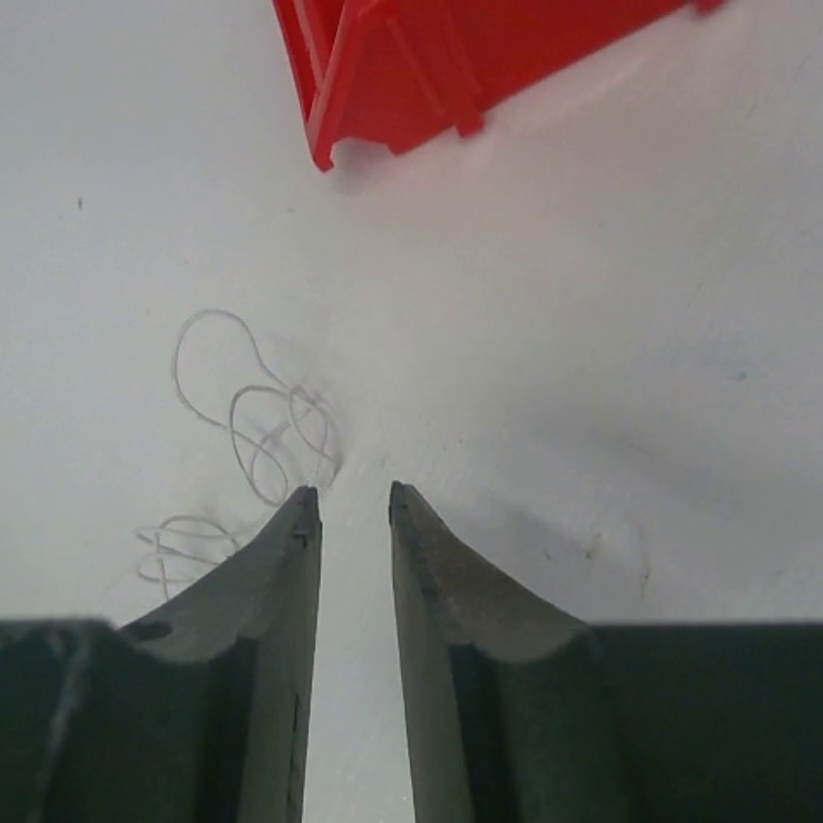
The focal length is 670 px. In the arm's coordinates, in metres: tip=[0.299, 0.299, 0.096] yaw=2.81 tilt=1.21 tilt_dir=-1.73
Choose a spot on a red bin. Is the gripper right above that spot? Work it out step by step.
Red bin: at (390, 72)
Spot straight below the gripper: (465, 539)
Error right in the image ≈ -0.001 m
Error up in the image ≈ 0.149 m
Image right, in the arm's axes = (cos(yaw), sin(yaw)) = (cos(2.81), sin(2.81)) = (-0.946, 0.326)
Image up, in the arm's axes = (-sin(yaw), cos(yaw)) = (-0.326, -0.946)
Move = error right × image right + error up × image up = -0.001 × (-0.946, 0.326) + 0.149 × (-0.326, -0.946) = (-0.048, -0.141) m
Goal = tip + move = (0.299, 0.299) + (-0.048, -0.141) = (0.251, 0.158) m
Length of the move = √((-0.048)² + (-0.141)²) = 0.149 m
Lined up (within 0.02 m)? 0.149 ≥ 0.02, so no
